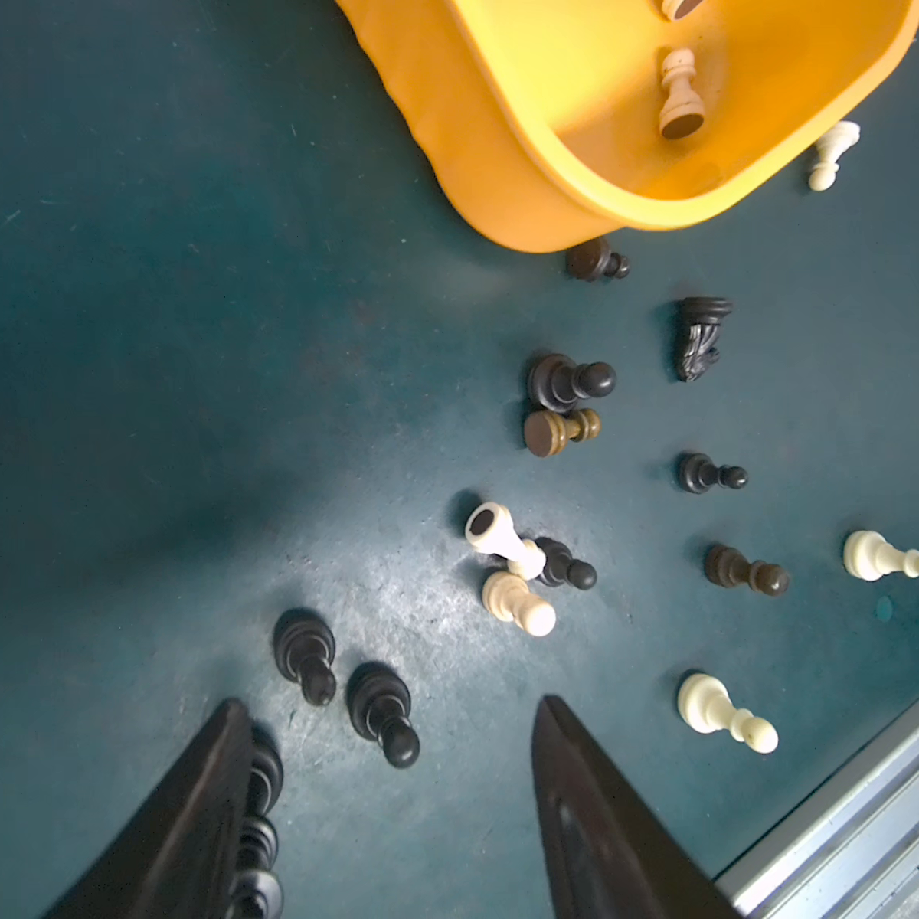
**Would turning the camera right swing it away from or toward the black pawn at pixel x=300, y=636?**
away from

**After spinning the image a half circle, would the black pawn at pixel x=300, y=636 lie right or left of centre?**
right

